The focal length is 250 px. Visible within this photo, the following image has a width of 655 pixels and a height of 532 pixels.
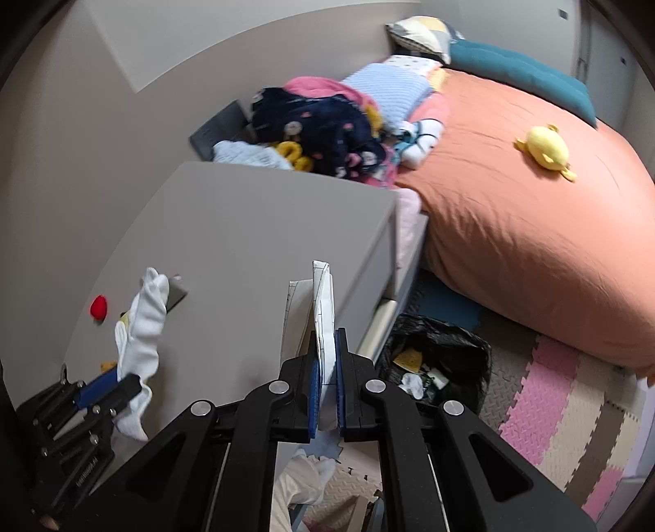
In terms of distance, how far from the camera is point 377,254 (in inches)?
11.52

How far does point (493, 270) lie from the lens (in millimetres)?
644

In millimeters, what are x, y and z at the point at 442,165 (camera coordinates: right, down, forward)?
(345, -330, 651)

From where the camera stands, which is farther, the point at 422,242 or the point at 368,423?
the point at 422,242

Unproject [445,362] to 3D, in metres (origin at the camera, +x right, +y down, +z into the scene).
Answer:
(0.403, 0.299, 0.761)

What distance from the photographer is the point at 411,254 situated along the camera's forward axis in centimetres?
60.9

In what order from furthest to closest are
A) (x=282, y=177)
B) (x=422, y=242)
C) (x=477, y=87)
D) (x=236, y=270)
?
(x=477, y=87), (x=422, y=242), (x=282, y=177), (x=236, y=270)

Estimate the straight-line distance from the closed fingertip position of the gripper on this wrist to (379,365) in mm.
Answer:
635

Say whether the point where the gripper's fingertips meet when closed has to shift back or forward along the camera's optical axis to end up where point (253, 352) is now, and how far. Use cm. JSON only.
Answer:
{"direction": "forward", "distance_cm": 10.5}

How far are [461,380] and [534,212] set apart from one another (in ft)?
1.899

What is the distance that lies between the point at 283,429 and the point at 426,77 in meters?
1.388

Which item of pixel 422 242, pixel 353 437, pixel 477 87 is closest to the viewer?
pixel 353 437

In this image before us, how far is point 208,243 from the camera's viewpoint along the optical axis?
32.0 centimetres

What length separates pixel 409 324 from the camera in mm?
725

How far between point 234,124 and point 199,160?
0.449ft

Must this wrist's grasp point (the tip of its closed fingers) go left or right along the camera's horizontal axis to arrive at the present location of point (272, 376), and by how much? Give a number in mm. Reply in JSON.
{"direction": "left", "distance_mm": 53}

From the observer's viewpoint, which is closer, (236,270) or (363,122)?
(236,270)

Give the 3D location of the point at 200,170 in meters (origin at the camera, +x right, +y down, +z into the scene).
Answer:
(-0.258, -0.214, 0.433)

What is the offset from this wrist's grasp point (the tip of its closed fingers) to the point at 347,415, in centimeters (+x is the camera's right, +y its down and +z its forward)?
(0.5, 0.5, -6.3)

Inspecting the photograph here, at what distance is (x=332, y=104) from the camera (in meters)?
0.450

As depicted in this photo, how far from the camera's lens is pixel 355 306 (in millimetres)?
287

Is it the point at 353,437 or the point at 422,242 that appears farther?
the point at 422,242

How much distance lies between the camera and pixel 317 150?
47.0cm

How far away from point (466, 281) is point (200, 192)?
0.803 meters

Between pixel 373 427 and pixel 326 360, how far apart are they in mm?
38

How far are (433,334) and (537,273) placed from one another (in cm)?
37.9

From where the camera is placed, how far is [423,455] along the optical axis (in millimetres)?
45
